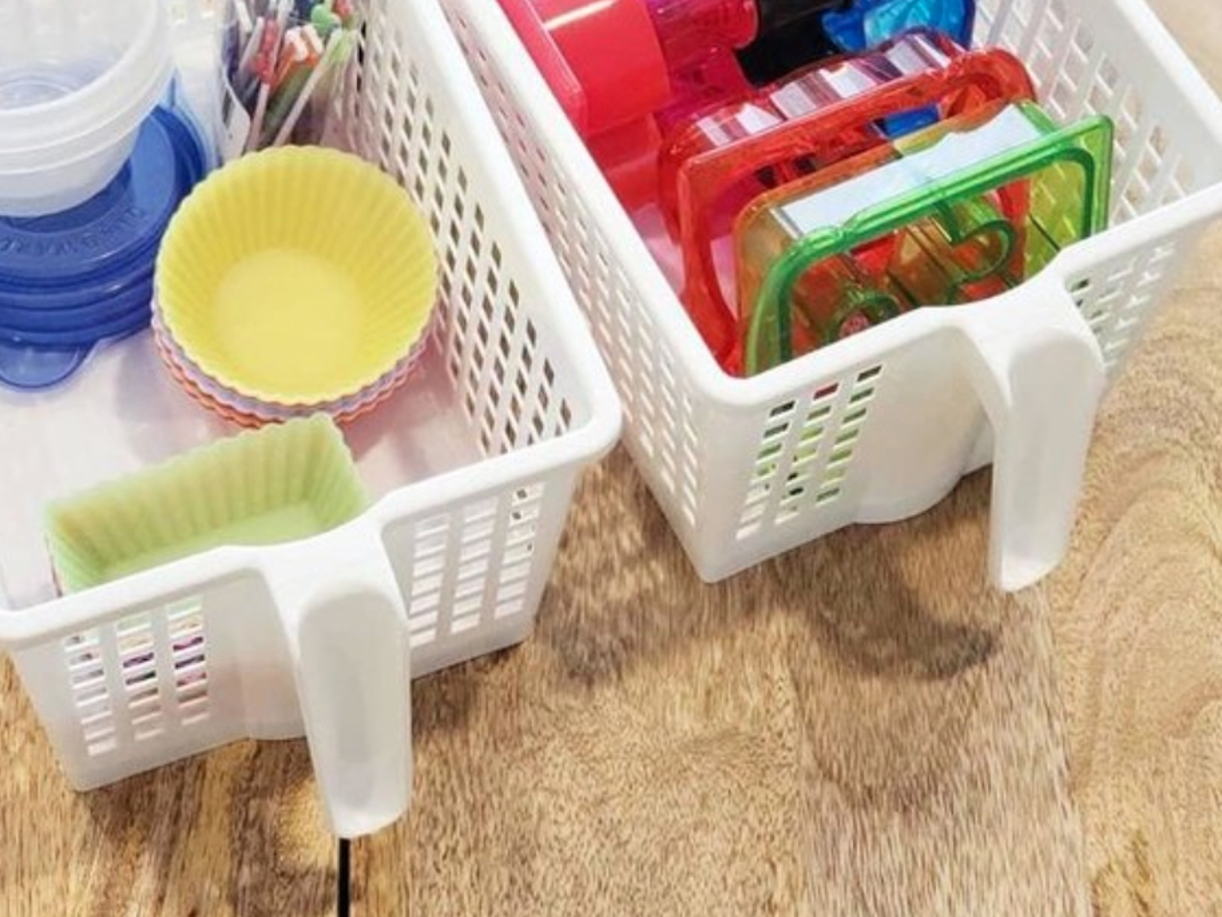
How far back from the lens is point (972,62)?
83.3 cm

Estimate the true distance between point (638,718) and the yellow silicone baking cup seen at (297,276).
14.2 cm

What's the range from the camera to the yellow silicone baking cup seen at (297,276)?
86.8 cm

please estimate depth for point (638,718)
82.6 cm

